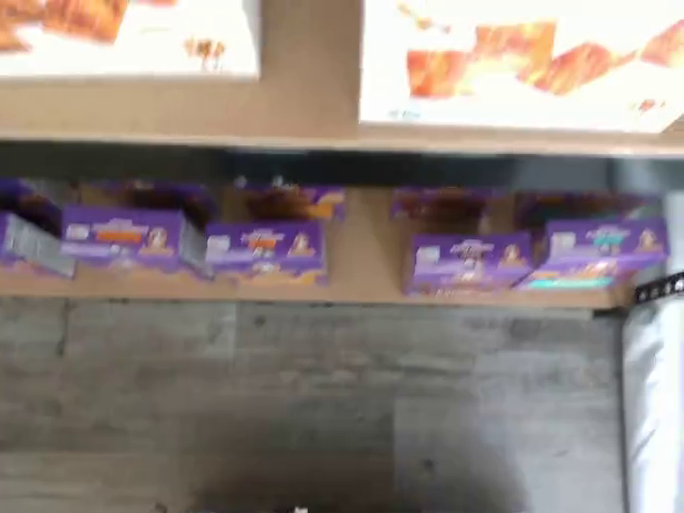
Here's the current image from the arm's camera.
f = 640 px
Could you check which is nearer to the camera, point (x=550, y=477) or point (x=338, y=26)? point (x=338, y=26)
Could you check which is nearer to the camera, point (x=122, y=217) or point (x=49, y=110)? point (x=49, y=110)
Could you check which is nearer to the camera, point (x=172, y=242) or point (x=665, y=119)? point (x=665, y=119)
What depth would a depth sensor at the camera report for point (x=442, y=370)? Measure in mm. 996mm
